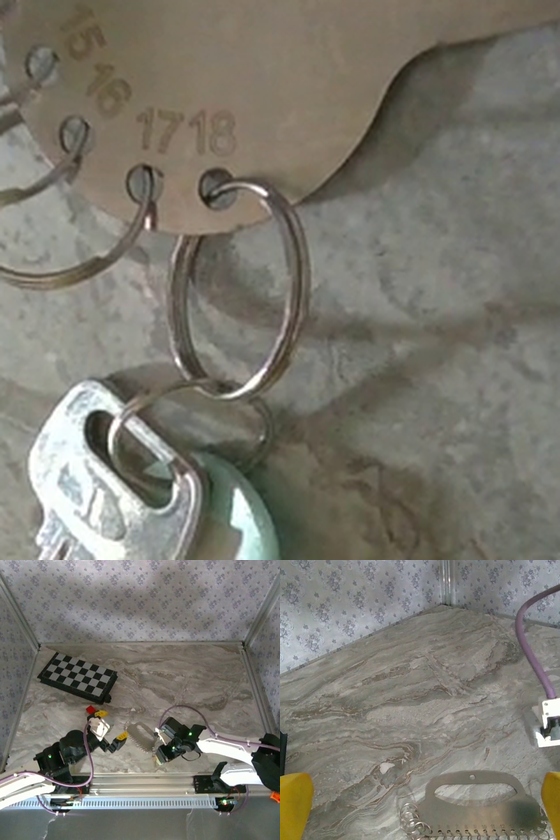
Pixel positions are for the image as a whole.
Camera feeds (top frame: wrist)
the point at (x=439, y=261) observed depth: 0.093 m
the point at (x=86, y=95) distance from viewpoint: 0.104 m
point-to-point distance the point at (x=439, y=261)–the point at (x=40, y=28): 0.052 m
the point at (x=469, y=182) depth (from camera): 0.091 m
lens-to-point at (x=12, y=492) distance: 0.115 m
